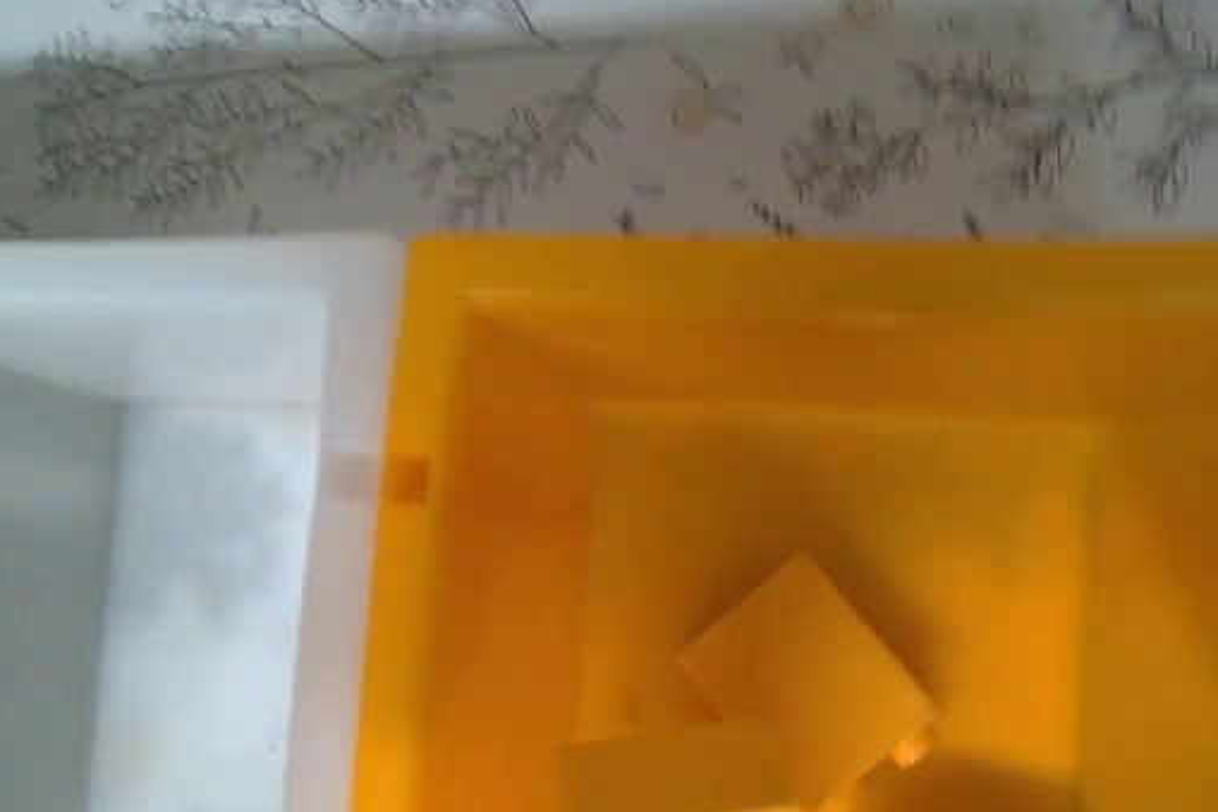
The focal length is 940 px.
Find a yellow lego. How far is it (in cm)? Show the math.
Pixel: (790, 662)
Edges: (740, 604), (875, 763)
Span in pixels = sqrt((875 - 740)**2 + (763 - 604)**2) = 209 px
True span ~ 3.8 cm
Distance = focal length * true span / span in pixels = 940 * 3.8 / 209 = 17.1 cm
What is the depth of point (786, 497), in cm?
19.0
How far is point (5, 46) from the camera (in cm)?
24.7
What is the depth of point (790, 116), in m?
0.199
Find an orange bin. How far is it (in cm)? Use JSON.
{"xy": [1078, 465], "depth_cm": 17.9}
